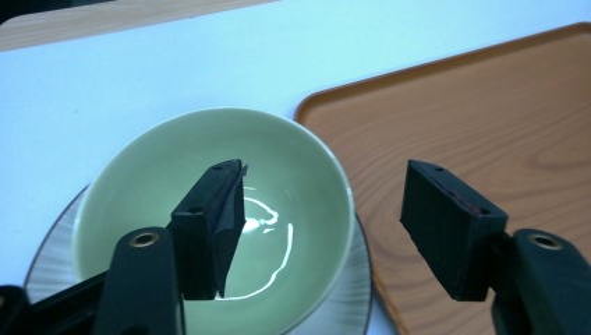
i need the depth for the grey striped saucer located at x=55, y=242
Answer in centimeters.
16.5 cm.
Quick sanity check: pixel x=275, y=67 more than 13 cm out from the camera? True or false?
True.
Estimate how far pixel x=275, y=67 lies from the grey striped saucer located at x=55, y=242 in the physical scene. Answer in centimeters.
21.7 cm.
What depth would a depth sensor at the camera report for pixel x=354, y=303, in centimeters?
16.1 cm.
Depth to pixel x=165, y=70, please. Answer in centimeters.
28.0 cm.
